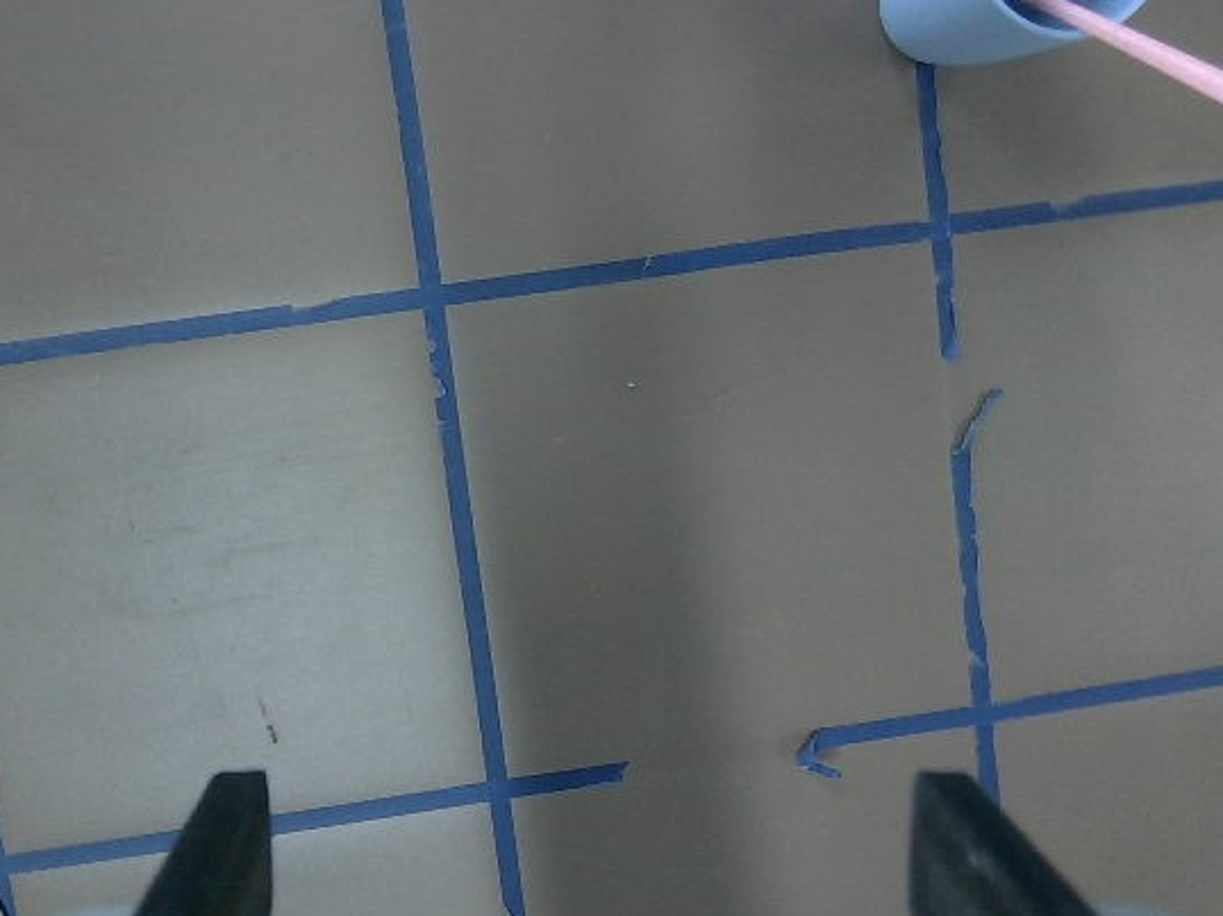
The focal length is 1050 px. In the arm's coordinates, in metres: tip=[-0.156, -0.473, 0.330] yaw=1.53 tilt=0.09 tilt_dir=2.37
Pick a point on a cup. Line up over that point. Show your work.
Cup: pixel (974, 7)
Going straight down, the gripper lands at: (491, 509)
Gap right in the picture ~ 0.187 m
Gap up in the picture ~ 0.201 m
Picture right, in the arm's axes = (cos(yaw), sin(yaw)) = (cos(1.53), sin(1.53)) = (0.041, 0.999)
Picture up, in the arm's axes = (-sin(yaw), cos(yaw)) = (-0.999, 0.041)
Move = gap right * picture right + gap up * picture up = 0.187 * (0.041, 0.999) + 0.201 * (-0.999, 0.041) = (-0.193, 0.195) m
Target = tip + move = (-0.156, -0.473) + (-0.193, 0.195) = (-0.349, -0.278) m
Length of the move = sqrt((-0.193)**2 + 0.195**2) = 0.274 m
Lined up to begin with (within 0.02 m)? 0.274 >= 0.02, so no
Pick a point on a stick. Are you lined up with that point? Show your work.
Stick: pixel (1133, 42)
Going straight down, the gripper lands at: (491, 509)
Gap right in the picture ~ 0.228 m
Gap up in the picture ~ 0.177 m
Picture right, in the arm's axes = (cos(yaw), sin(yaw)) = (cos(1.53), sin(1.53)) = (0.041, 0.999)
Picture up, in the arm's axes = (-sin(yaw), cos(yaw)) = (-0.999, 0.041)
Move = gap right * picture right + gap up * picture up = 0.228 * (0.041, 0.999) + 0.177 * (-0.999, 0.041) = (-0.167, 0.235) m
Target = tip + move = (-0.156, -0.473) + (-0.167, 0.235) = (-0.323, -0.238) m
Length of the move = sqrt((-0.167)**2 + 0.235**2) = 0.288 m
Lined up (within 0.02 m)? 0.288 >= 0.02, so no
